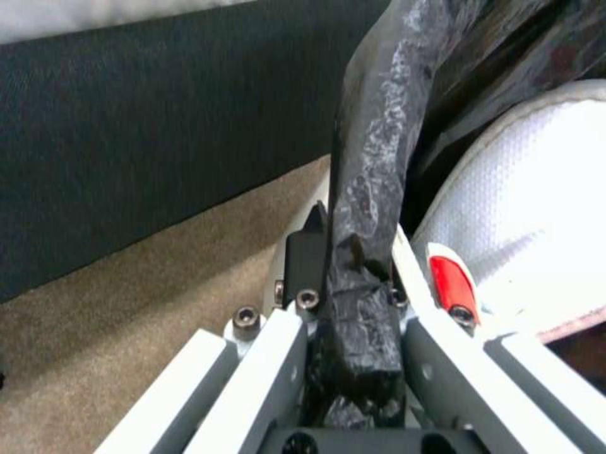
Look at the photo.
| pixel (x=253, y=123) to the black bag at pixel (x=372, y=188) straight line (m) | 0.17 |
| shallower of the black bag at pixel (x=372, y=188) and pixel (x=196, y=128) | black bag at pixel (x=372, y=188) |
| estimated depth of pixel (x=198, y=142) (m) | 0.22 |
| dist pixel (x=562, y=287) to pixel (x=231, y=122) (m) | 0.22 |
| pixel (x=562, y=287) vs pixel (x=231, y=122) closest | pixel (x=562, y=287) |
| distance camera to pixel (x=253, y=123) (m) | 0.24 |
